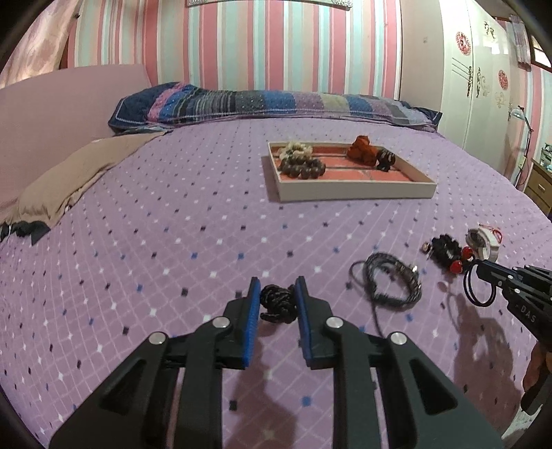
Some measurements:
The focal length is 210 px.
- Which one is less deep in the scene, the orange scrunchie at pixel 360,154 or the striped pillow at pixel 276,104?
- the orange scrunchie
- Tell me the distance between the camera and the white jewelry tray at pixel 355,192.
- 33.3 cm
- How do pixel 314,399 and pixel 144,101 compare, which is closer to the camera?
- pixel 314,399
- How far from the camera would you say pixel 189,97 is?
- 108.7 cm
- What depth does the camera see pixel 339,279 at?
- 20.4 cm
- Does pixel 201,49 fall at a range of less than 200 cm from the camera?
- yes
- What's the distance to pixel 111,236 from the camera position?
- 25.1 cm
